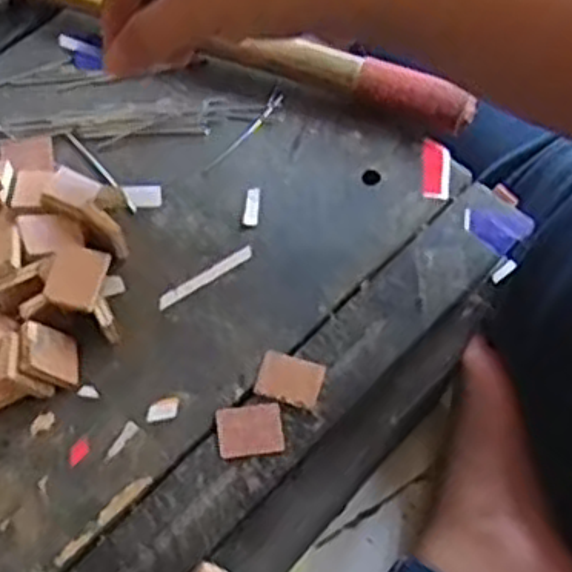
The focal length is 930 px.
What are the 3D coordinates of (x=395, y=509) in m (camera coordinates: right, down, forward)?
(0.065, 0.132, 0.546)

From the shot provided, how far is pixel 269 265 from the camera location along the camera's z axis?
0.388 m

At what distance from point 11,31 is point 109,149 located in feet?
0.281

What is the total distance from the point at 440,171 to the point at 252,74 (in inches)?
3.84

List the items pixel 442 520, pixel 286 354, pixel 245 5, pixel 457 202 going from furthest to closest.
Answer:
pixel 442 520 → pixel 457 202 → pixel 286 354 → pixel 245 5

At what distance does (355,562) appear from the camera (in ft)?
1.736

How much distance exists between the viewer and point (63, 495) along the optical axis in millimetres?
335

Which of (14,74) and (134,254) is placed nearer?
(134,254)

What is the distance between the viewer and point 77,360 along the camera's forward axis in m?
0.357

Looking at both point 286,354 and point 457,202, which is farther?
point 457,202

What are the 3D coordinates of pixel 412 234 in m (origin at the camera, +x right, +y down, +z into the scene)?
(0.054, -0.022, 0.397)

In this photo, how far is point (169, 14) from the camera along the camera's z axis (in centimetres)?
34.2

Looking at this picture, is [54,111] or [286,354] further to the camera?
[54,111]

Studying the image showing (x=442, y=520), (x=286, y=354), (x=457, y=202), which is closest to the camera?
(x=286, y=354)

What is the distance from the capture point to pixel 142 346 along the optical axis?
366 mm

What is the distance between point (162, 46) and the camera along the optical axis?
0.348 metres

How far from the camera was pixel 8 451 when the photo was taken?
1.128 ft

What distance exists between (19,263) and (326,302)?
4.85 inches

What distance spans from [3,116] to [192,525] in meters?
0.208

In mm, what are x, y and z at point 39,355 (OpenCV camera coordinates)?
(-92, 26, 343)

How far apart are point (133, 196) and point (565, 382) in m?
0.236

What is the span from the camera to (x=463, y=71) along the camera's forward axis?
0.332 m
